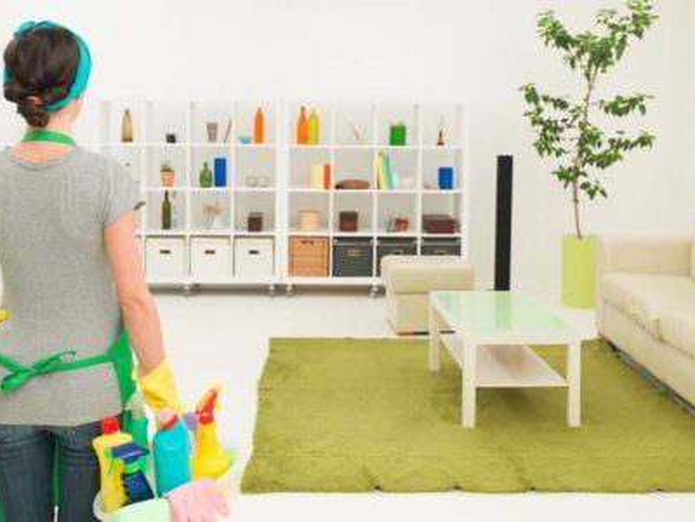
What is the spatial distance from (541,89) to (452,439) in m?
5.14

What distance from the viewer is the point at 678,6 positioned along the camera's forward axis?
9267mm

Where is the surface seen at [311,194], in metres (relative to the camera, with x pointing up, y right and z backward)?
(0.57, -0.31, -9.50)

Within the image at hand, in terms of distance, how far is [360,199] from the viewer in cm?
946

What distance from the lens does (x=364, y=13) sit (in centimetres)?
926

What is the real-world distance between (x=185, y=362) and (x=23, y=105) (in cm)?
444

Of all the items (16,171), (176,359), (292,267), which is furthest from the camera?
(292,267)

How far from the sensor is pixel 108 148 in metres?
9.06

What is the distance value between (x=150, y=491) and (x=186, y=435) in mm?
139

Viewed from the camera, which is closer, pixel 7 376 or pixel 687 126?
pixel 7 376

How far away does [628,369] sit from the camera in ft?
20.6

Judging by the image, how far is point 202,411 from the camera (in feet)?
7.07

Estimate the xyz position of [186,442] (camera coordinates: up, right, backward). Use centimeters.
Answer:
(-34, -30, -209)

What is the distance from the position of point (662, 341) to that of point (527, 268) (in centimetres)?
393

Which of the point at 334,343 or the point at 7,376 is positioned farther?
the point at 334,343

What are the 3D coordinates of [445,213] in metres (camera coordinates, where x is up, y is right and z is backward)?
(0.41, 0.83, -9.44)

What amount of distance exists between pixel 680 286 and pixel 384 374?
5.82 feet

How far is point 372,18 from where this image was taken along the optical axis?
9266 mm

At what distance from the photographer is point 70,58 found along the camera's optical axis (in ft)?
6.75

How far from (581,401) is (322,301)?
3.42 metres

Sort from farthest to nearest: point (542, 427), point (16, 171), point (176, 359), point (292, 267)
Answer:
point (292, 267), point (176, 359), point (542, 427), point (16, 171)

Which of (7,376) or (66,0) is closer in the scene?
(7,376)

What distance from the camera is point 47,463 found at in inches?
86.7
